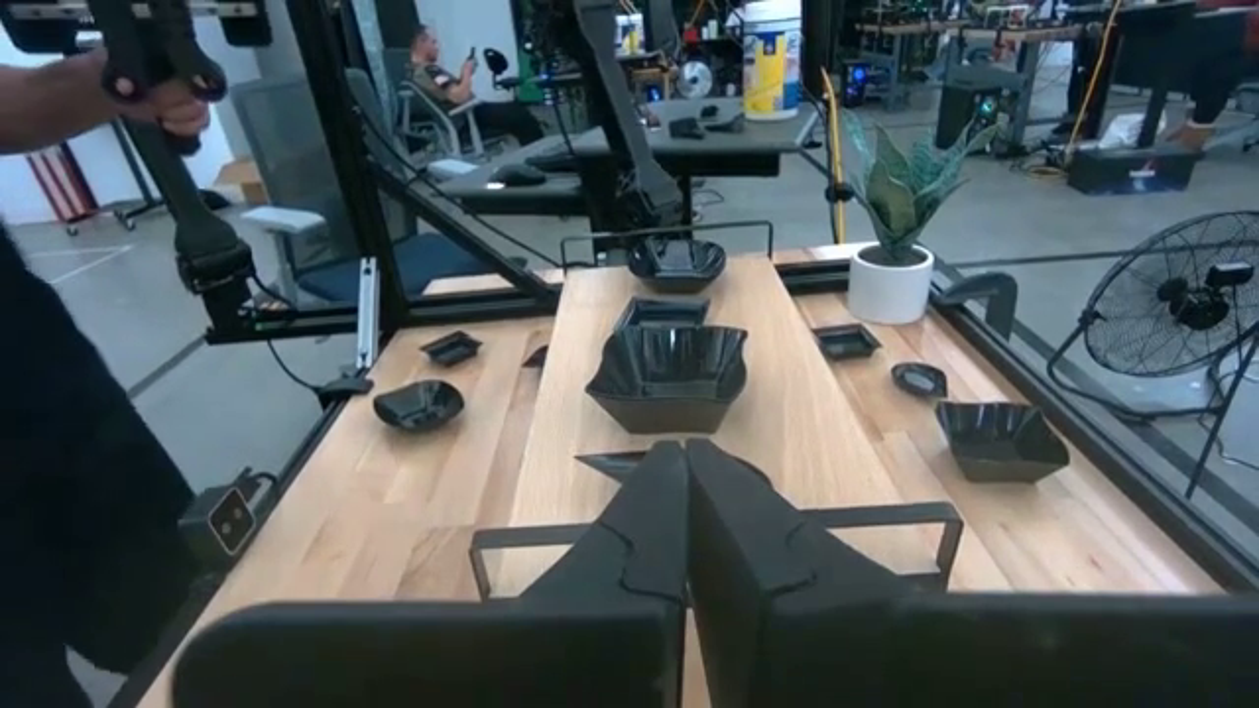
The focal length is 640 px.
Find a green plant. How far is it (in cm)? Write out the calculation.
Position in the image: (901, 185)
Edge pixels: (904, 264), (917, 141)
Span in the image = √((917 − 904)² + (264 − 141)²) = 124 px
Physical span ≈ 14.2 cm
Distance = focal length × physical span ÷ span in the image = 640 × 14.2 ÷ 124 = 73.3 cm
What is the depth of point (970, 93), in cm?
444.0
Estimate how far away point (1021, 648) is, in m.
0.035
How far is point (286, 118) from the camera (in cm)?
191.8
